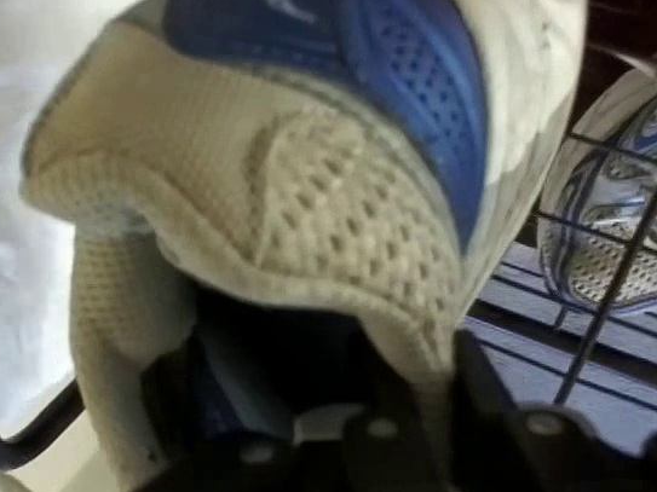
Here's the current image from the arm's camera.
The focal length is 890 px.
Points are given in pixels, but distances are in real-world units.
measured distance the spot at pixel (355, 244) to the spot at pixel (189, 94): 33 mm
the spot at pixel (362, 291) range from camera: 131 mm
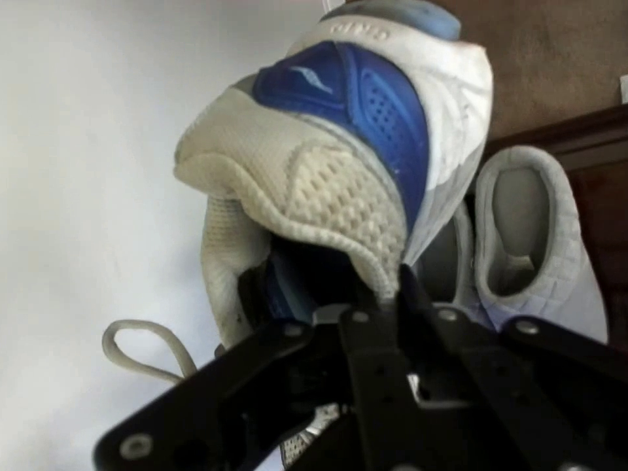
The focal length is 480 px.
measured distance the spot at pixel (171, 445) to the spot at pixel (501, 97): 1296 mm
the spot at pixel (73, 415) range from camera: 751 mm
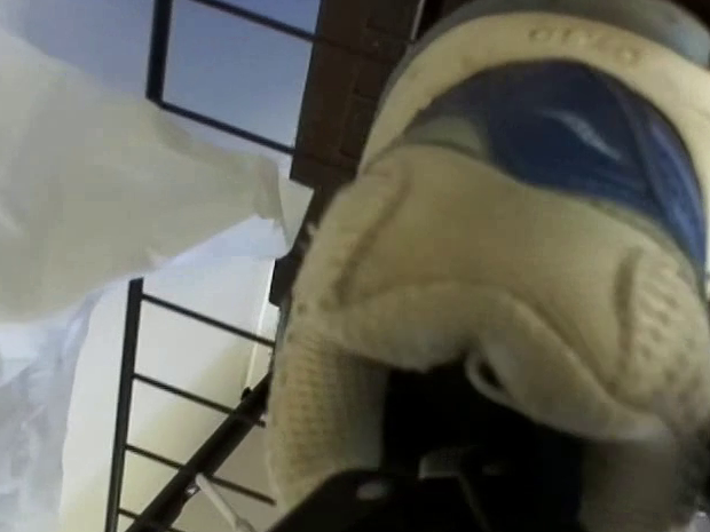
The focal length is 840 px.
measured distance the spot at pixel (17, 168) to the spot at pixel (78, 292): 31 mm
the spot at pixel (297, 356) range from camera: 140 mm
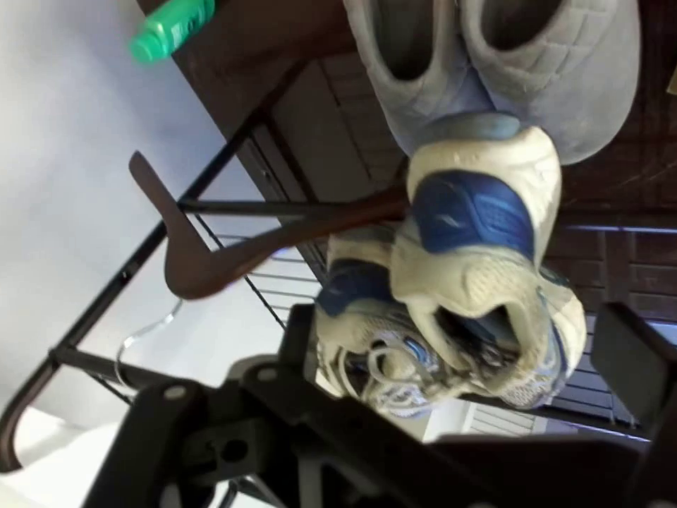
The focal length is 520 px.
measured distance the spot at pixel (643, 229) to the spot at pixel (395, 58): 210 mm
the spot at pixel (643, 229) range from camera: 299 mm
